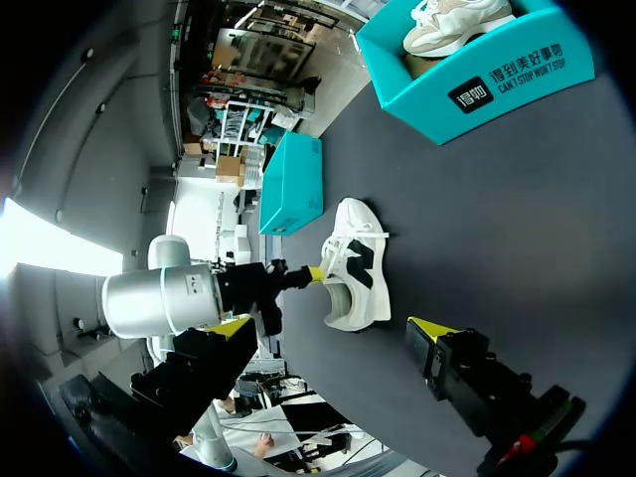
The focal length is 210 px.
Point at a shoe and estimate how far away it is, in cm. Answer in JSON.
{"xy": [354, 282], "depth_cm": 37.7}
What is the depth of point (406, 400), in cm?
31.6
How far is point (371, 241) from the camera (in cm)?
40.6
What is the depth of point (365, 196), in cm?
48.4
